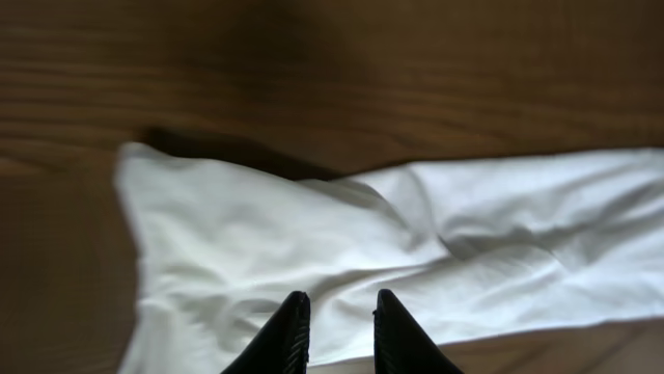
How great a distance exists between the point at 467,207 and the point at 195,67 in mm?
234

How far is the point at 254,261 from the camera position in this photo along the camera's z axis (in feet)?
0.753

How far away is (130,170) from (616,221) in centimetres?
40.6

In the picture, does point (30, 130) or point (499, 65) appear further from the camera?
point (499, 65)

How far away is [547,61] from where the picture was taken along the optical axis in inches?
11.67

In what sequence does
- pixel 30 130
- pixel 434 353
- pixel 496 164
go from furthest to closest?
pixel 496 164
pixel 30 130
pixel 434 353

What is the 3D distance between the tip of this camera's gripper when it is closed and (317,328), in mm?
162

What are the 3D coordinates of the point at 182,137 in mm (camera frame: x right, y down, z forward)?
(-105, -34, 232)

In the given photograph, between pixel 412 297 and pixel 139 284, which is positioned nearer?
pixel 139 284

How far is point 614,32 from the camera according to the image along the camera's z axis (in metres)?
0.312

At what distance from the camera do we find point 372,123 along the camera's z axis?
0.857ft

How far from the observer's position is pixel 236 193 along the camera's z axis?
22.4cm

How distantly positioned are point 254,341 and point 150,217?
18.1 centimetres

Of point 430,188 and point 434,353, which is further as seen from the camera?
point 430,188

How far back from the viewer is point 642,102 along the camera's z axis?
1.043 ft

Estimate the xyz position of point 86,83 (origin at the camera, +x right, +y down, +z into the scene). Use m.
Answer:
(-0.164, -0.069, 0.220)

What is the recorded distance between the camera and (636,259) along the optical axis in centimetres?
31.2

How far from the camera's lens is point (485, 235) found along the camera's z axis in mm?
280

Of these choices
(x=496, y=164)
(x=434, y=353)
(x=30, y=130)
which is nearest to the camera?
(x=434, y=353)

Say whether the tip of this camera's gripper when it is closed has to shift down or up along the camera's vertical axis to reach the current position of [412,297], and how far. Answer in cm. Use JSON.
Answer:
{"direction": "down", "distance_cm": 5.1}

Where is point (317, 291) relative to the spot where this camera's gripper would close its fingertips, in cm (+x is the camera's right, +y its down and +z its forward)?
(-1.1, 4.2, 15.1)

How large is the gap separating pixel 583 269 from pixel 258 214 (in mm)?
290

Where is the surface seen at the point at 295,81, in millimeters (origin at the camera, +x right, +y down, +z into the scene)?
(-29, -78, 249)

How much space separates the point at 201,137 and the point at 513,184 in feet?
0.829

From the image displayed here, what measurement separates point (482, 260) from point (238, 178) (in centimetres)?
20.6

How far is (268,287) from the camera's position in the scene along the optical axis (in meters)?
0.239

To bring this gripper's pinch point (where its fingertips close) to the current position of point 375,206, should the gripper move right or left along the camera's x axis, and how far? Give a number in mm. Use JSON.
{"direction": "right", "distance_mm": 32}
